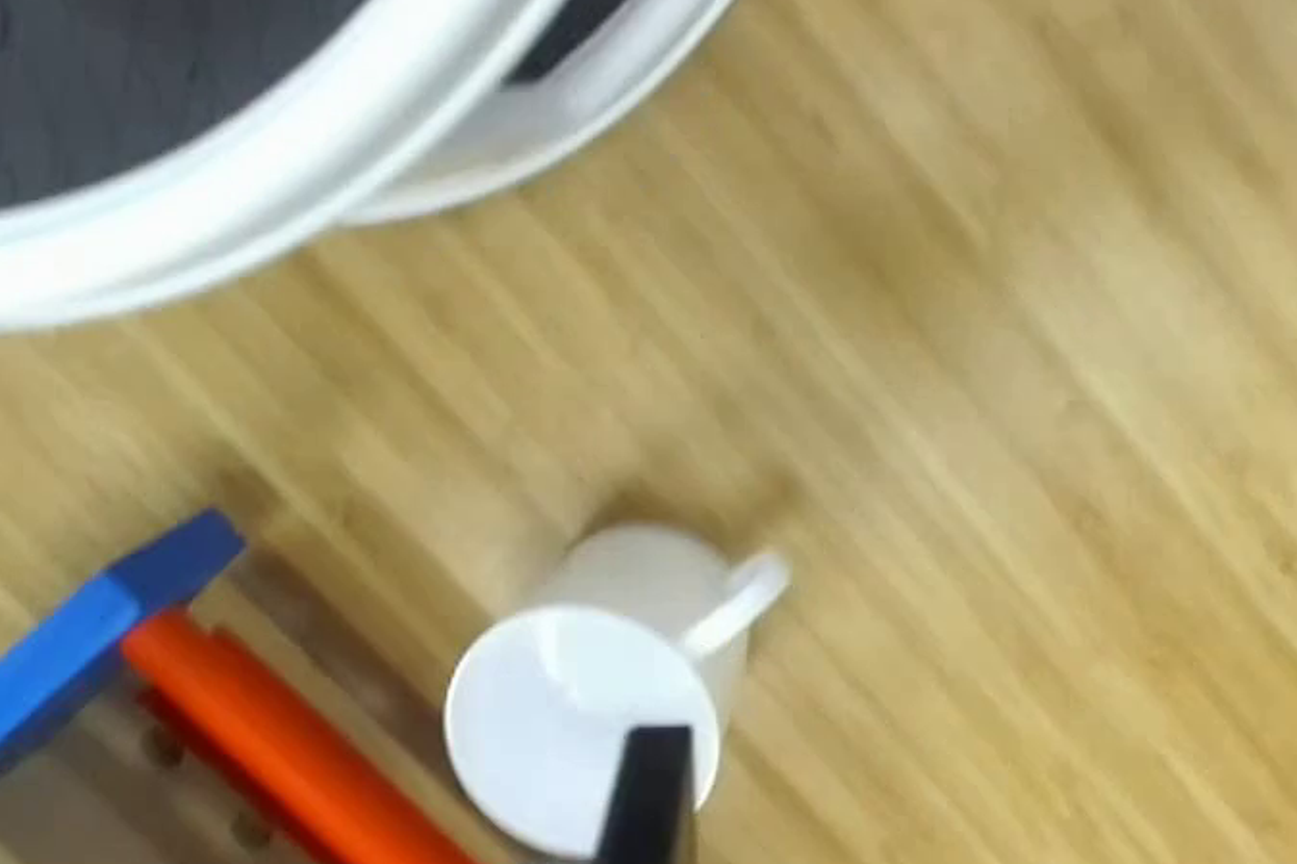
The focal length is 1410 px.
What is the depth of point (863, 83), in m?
0.39
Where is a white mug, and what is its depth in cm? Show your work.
Location: (614, 655)
Endpoints: (479, 637), (725, 726)
Apparent span = sqrt((725 - 479)^2 + (726 - 637)^2) = 262 px
Real span: about 6.7 cm
Distance = focal length * real span / apparent span = 1410 * 6.7 / 262 = 36.1 cm
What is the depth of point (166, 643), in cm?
39.1
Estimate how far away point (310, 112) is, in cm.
21.4
